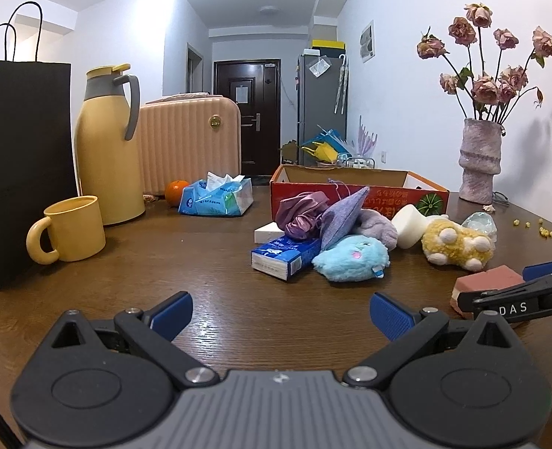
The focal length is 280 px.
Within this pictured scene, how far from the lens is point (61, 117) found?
13.99 inches

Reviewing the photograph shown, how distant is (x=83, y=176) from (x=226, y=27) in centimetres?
466.8

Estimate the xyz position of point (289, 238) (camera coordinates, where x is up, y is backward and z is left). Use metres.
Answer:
(-0.018, -0.349, -0.017)

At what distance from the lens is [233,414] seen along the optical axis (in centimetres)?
4.6

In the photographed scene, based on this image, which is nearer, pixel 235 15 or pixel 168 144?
pixel 168 144

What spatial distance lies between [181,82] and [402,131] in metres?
2.670

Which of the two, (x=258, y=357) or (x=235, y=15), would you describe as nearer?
(x=258, y=357)

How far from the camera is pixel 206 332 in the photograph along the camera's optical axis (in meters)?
0.222

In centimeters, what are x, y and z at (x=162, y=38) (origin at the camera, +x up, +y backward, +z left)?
(191.5, -222.4, 118.6)

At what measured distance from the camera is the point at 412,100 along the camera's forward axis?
1.402 metres

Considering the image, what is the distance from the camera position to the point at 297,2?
287.0 centimetres

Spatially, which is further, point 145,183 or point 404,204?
point 145,183

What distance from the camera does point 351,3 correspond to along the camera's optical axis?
7.409 ft

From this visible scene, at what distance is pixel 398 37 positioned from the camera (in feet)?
4.669

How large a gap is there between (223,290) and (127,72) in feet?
9.970

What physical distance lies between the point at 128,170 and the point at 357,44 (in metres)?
2.702

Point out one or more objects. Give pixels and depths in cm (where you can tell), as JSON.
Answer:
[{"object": "blue tissue pack", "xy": [284, 255], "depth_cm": 30.4}, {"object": "black paper bag", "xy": [24, 170]}, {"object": "yellow mug", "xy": [71, 229], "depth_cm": 31.6}, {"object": "tissue packet", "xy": [218, 198], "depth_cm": 50.9}, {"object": "yellow thermos jug", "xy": [108, 144], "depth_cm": 42.3}, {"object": "orange", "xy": [176, 192], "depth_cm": 56.1}]

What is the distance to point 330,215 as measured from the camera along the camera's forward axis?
0.338 m
